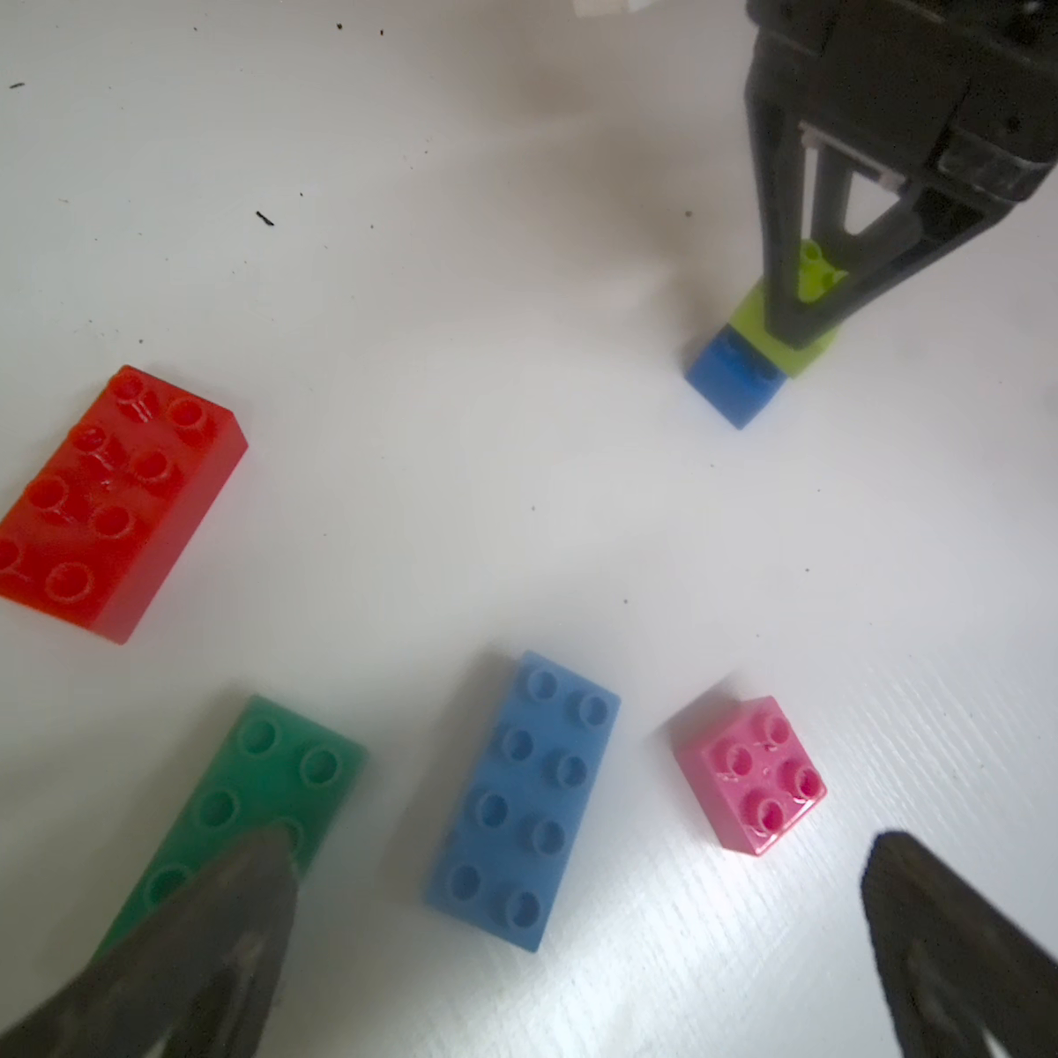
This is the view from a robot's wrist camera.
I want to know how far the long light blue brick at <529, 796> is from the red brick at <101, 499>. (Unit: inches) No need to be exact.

5 in.

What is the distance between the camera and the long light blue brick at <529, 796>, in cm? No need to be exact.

15 cm.

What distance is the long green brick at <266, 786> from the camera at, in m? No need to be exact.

0.14 m.

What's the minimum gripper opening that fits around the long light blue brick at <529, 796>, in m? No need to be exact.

0.03 m.

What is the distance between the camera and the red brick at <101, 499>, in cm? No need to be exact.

15 cm.

